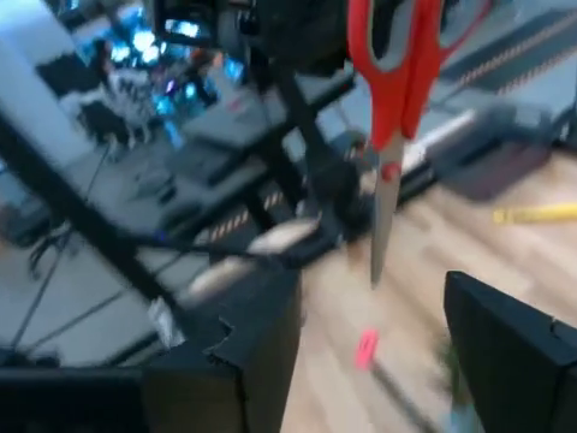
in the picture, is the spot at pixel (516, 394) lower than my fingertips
Yes.
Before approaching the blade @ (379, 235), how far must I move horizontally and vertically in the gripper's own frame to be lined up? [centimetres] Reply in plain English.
You'd move 1.3 cm right and 3.7 cm down.
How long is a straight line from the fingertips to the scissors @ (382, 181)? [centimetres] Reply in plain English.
10.8 cm, roughly.
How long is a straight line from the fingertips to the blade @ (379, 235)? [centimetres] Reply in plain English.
13.0 cm, roughly.
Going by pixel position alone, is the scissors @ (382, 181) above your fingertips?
Yes.
